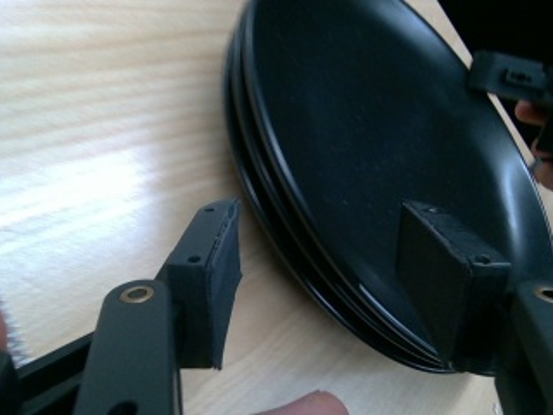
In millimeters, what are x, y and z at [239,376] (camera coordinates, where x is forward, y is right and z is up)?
(133, -13, -60)

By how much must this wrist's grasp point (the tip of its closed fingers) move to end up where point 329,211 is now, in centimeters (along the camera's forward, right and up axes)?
(4.8, 1.0, 0.6)

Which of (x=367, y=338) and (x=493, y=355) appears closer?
(x=493, y=355)

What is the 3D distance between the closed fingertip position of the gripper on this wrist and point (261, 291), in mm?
49

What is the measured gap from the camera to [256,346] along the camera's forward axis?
141 millimetres

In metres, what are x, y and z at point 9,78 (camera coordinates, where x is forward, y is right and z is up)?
(0.127, -0.089, 0.043)

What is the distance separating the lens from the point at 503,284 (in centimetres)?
6.9

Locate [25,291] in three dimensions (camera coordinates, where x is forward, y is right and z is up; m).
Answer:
(0.107, -0.071, -0.024)

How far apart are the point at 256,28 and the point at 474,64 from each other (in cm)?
16.5

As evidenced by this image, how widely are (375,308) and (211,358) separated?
0.243 feet

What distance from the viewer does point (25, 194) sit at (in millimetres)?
117

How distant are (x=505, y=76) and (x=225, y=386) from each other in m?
0.238

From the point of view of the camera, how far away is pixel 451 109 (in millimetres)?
243

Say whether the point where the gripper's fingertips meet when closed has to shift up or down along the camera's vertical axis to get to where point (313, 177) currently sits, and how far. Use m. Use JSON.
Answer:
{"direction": "up", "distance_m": 0.021}

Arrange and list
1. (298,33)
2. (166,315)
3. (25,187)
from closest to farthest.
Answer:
(166,315) < (25,187) < (298,33)

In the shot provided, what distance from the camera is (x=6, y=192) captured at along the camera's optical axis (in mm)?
114

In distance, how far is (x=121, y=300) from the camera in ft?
0.213

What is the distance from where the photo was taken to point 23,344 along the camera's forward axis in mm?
102

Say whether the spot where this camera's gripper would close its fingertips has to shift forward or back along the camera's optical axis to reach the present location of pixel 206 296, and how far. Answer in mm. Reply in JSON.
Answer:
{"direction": "back", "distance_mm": 42}

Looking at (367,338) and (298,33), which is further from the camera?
(298,33)

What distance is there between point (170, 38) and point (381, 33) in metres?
0.128

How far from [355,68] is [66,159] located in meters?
0.155

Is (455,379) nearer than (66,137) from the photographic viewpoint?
No

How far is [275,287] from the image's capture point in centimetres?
15.5

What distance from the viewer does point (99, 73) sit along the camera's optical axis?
147mm

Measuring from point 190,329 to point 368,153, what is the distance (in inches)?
5.86

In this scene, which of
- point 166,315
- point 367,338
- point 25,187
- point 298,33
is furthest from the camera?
point 298,33
